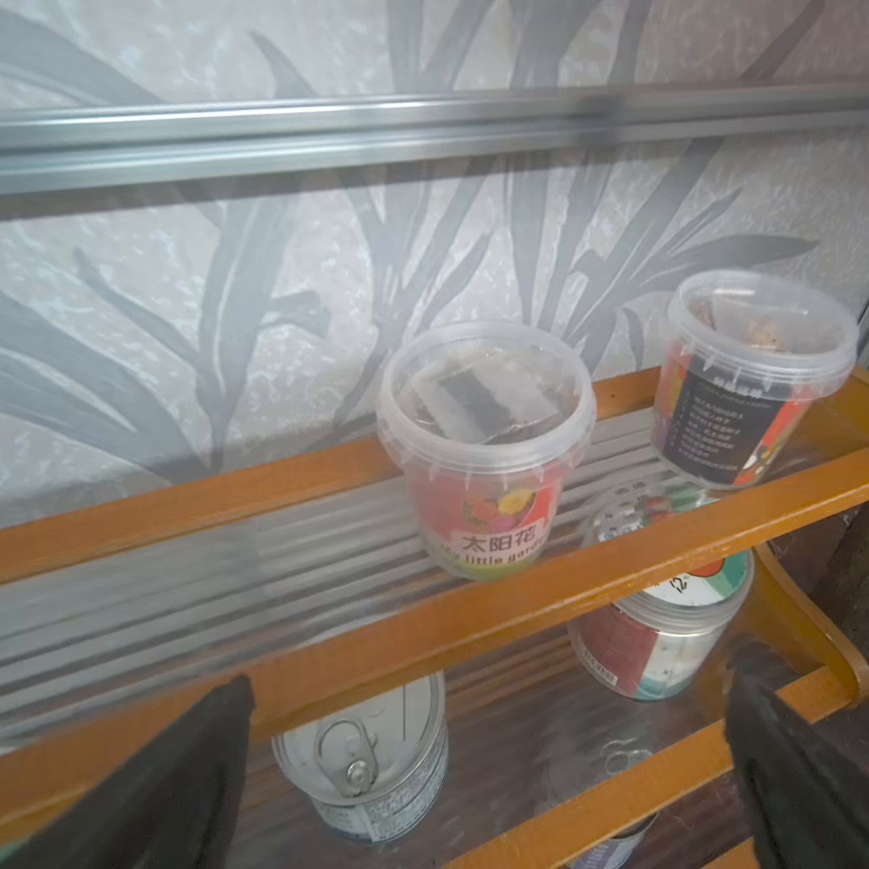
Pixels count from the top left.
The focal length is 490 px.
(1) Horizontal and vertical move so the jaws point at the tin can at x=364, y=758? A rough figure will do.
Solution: 5 centimeters left / 12 centimeters down
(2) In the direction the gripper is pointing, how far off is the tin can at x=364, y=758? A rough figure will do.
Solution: ~6 centimeters
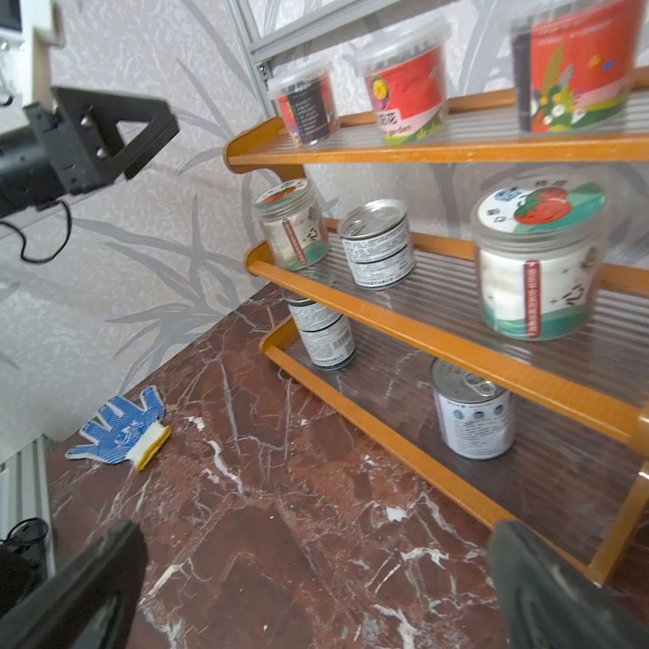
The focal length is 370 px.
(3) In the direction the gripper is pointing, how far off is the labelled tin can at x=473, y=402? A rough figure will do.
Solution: ~20 centimeters
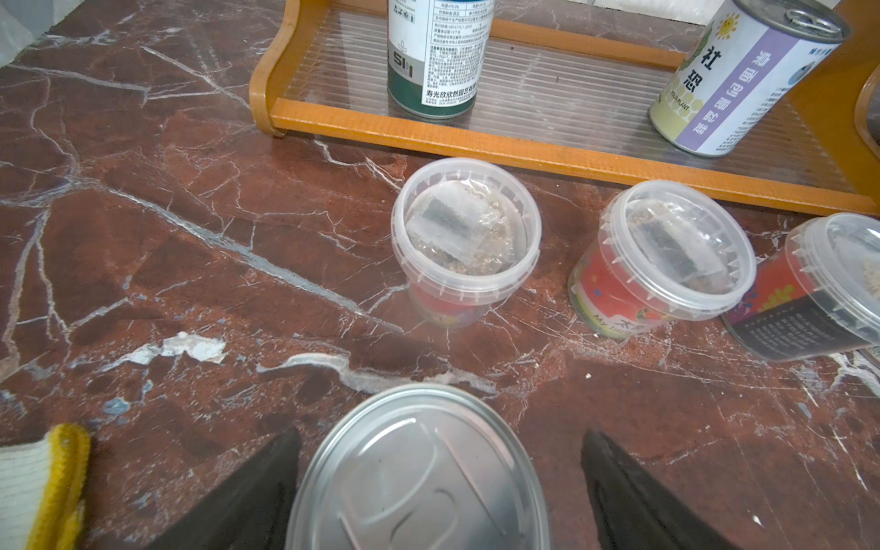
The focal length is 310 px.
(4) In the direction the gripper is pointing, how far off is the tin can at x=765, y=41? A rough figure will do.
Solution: ~17 centimeters
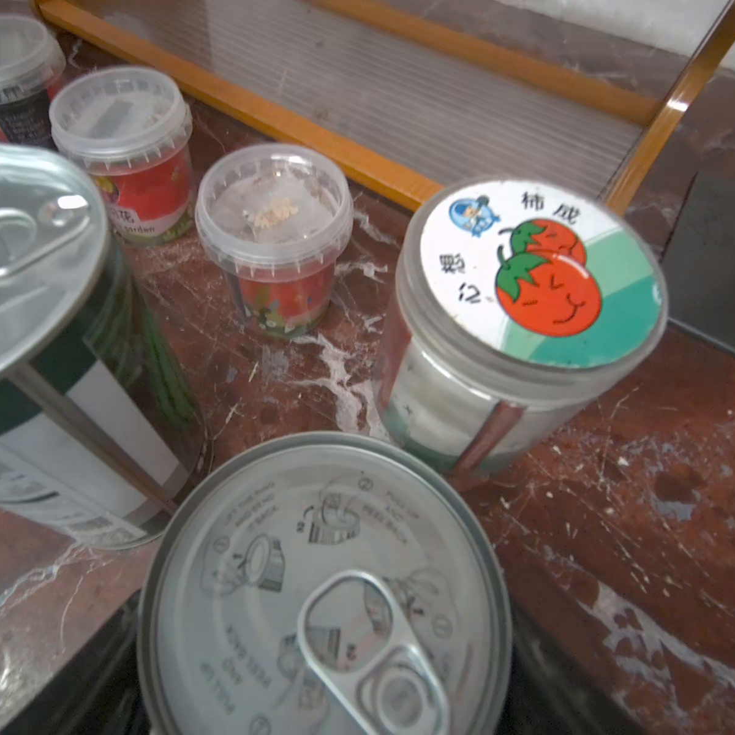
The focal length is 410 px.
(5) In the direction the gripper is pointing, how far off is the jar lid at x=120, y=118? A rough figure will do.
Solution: ~19 centimeters
